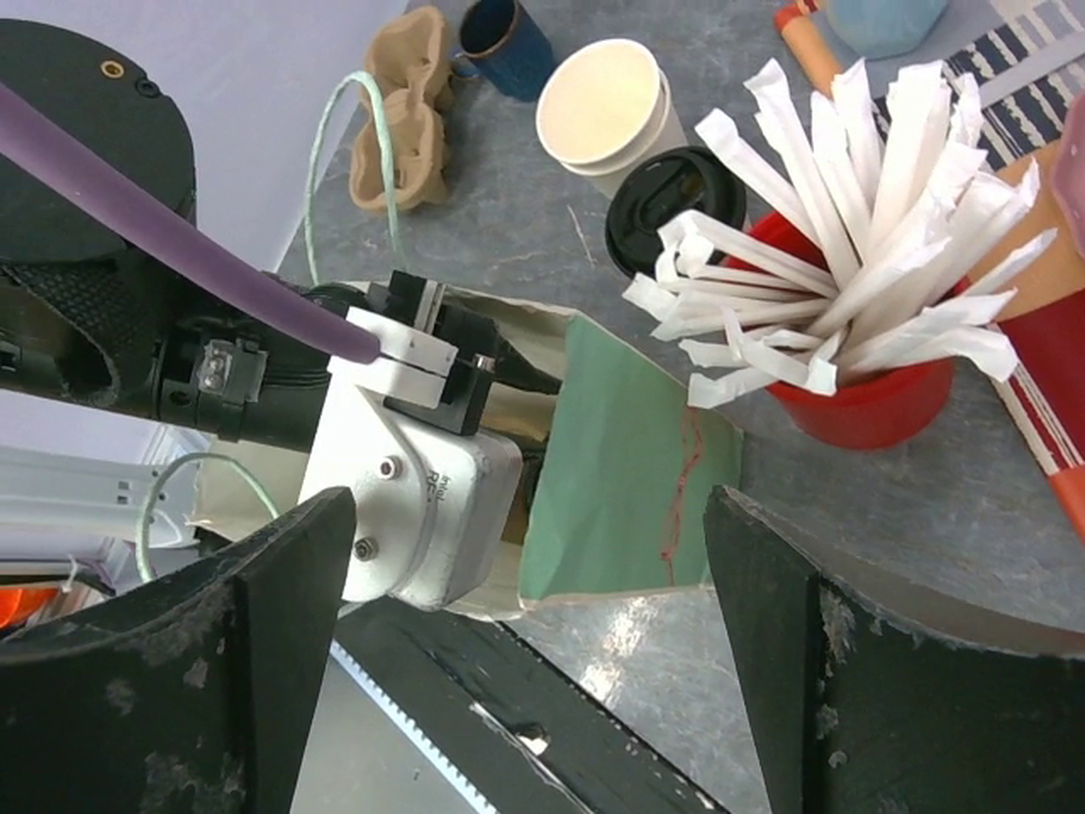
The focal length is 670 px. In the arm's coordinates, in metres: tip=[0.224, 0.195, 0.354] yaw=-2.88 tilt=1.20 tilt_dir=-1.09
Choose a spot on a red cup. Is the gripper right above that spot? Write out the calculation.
Red cup: at (875, 414)
Spot straight below the gripper: (798, 560)
Error right in the image ≈ 0.062 m
Error up in the image ≈ 0.067 m
Image right, in the arm's axes = (cos(yaw), sin(yaw)) = (cos(-2.88), sin(-2.88)) = (-0.966, -0.259)
Image up, in the arm's axes = (-sin(yaw), cos(yaw)) = (0.259, -0.966)
Move = error right × image right + error up × image up = 0.062 × (-0.966, -0.259) + 0.067 × (0.259, -0.966) = (-0.043, -0.081) m
Goal = tip + move = (0.224, 0.195) + (-0.043, -0.081) = (0.181, 0.114) m
Length of the move = √((-0.043)² + (-0.081)²) = 0.092 m
Lined up (within 0.02 m)? 0.092 ≥ 0.02, so no
